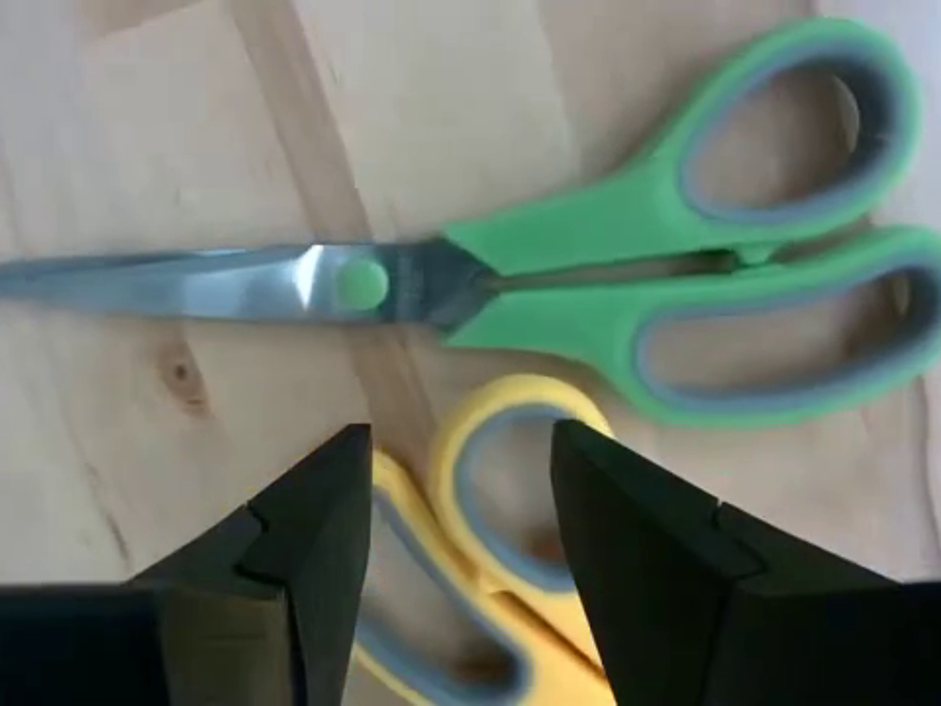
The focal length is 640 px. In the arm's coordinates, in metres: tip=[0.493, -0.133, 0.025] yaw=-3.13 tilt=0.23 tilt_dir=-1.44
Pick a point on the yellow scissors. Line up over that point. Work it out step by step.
Yellow scissors: at (487, 530)
Going straight down, the gripper lands at: (469, 425)
Offset right in the picture ≈ 0.004 m
Offset up in the picture ≈ -0.023 m
Picture right, in the arm's axes = (cos(yaw), sin(yaw)) = (cos(-3.13), sin(-3.13)) = (-1.000, -0.012)
Picture up, in the arm's axes = (-sin(yaw), cos(yaw)) = (0.012, -1.000)
Move = offset right · picture right + offset up · picture up = 0.004 · (-1.000, -0.012) + (-0.023) · (0.012, -1.000) = (-0.004, 0.023) m
New position = tip + move = (0.493, -0.133) + (-0.004, 0.023) = (0.489, -0.110) m
Distance to move = √((-0.004)² + 0.023²) = 0.023 m
Already lined up (within 0.02 m)? 0.023 ≥ 0.02, so no
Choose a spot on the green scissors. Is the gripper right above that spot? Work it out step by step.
Green scissors: at (563, 232)
Going straight down, the gripper lands at: (469, 425)
Offset right in the picture ≈ 0.016 m
Offset up in the picture ≈ 0.039 m
Picture right, in the arm's axes = (cos(yaw), sin(yaw)) = (cos(-3.13), sin(-3.13)) = (-1.000, -0.012)
Picture up, in the arm's axes = (-sin(yaw), cos(yaw)) = (0.012, -1.000)
Move = offset right · picture right + offset up · picture up = 0.016 · (-1.000, -0.012) + 0.039 · (0.012, -1.000) = (-0.016, -0.039) m
New position = tip + move = (0.493, -0.133) + (-0.016, -0.039) = (0.477, -0.172) m
Distance to move = √((-0.016)² + (-0.039)²) = 0.042 m
Lined up (within 0.02 m)? 0.042 ≥ 0.02, so no
